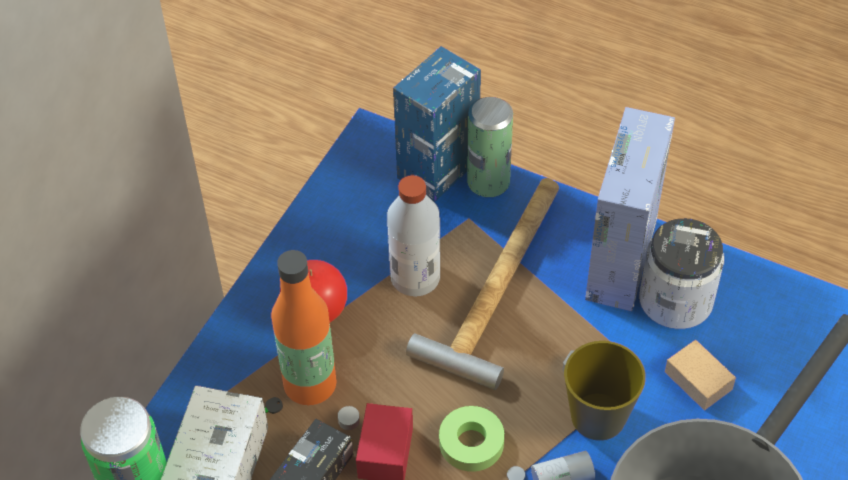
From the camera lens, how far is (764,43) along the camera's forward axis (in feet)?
9.528

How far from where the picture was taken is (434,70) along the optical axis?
173.5cm

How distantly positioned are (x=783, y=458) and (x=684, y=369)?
0.640ft

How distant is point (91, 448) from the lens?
57.79 inches

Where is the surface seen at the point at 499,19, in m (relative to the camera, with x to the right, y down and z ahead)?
(0.151, -0.441, 2.956)

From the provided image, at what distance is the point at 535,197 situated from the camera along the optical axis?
179.8 cm

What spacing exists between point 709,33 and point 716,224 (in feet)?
1.570

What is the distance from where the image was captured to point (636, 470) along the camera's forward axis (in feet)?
5.059

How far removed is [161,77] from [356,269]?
482 mm

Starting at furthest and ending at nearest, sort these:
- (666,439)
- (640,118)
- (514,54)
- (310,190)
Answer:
(514,54) > (310,190) > (640,118) > (666,439)

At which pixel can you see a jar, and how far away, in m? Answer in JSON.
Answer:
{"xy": [681, 273], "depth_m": 1.626}

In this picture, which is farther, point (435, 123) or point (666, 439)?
point (435, 123)

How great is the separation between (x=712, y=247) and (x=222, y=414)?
569 mm

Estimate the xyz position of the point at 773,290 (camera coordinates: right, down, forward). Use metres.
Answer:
(0.412, 0.060, 1.741)

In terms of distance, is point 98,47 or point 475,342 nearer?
point 475,342

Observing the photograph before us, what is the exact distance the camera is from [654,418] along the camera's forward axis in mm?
1640

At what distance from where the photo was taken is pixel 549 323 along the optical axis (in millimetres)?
1716

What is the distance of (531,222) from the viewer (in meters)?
1.774
